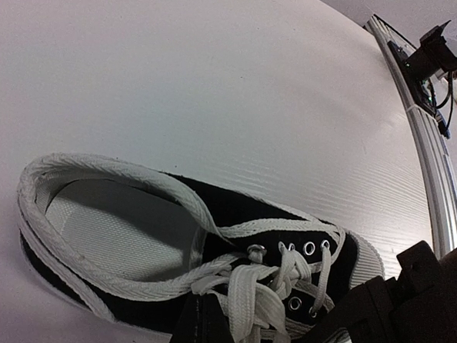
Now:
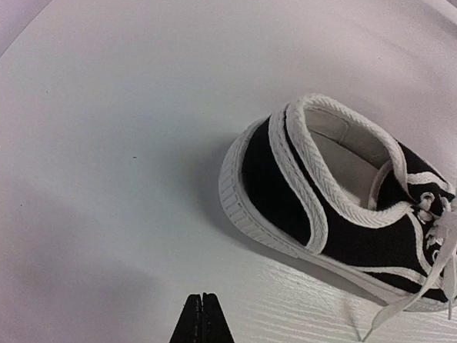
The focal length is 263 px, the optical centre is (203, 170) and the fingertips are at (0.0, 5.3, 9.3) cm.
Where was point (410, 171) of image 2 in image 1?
[223, 224]
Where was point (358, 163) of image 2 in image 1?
[174, 211]
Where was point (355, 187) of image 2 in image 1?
[176, 239]
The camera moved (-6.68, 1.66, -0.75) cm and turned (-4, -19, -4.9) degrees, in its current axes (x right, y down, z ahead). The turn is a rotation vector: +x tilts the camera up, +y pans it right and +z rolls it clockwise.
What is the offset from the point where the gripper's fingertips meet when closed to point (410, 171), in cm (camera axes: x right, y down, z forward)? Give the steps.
In image 1: (223, 224)
Lens distortion: too large to triangulate
Depth ~ 10.9 cm
Right of the camera ~ 10.9 cm
Down from the camera ~ 0.1 cm
From the fingertips = (right, down, depth) - fingertips = (10.9, 0.1, 10.9) - (0.0, 5.3, 9.3) = (10.9, -5.2, 1.6) cm
Is that point where the fingertips would close? no
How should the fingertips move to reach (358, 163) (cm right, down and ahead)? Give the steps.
In image 1: (174, 211)
Lens distortion: too large to triangulate
Depth ~ 14.2 cm
Right of the camera ~ 9.5 cm
Down from the camera ~ -0.5 cm
From the fingertips = (right, down, depth) - fingertips = (9.5, -0.5, 14.2) - (0.0, 5.3, 9.3) = (9.5, -5.8, 4.9) cm
Is that point where the fingertips would close? no
